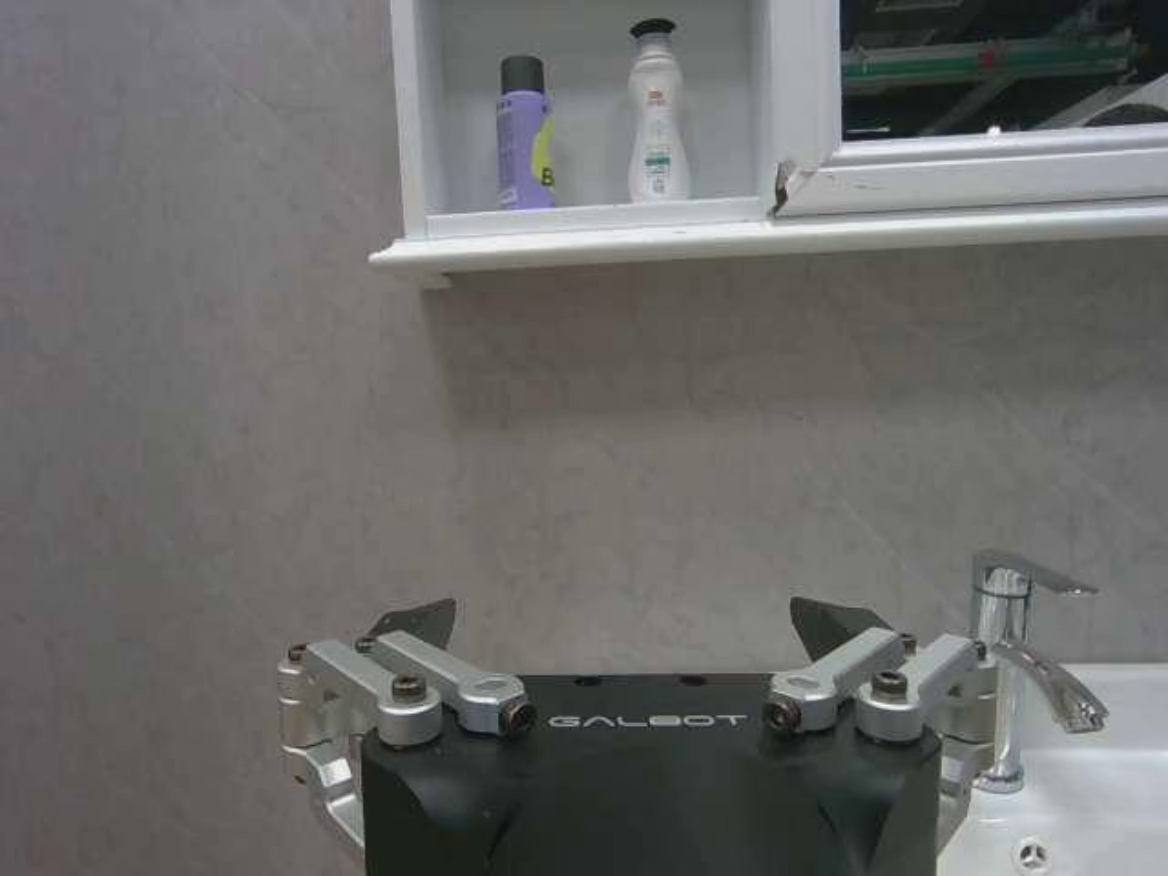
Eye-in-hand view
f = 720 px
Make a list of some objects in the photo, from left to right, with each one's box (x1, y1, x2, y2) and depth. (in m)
- purple bottle: [496, 57, 555, 210]; 0.554 m
- white pump bottle: [630, 18, 692, 203]; 0.562 m
- white sink: [938, 666, 1168, 876]; 0.563 m
- chrome faucet: [971, 551, 1108, 794]; 0.544 m

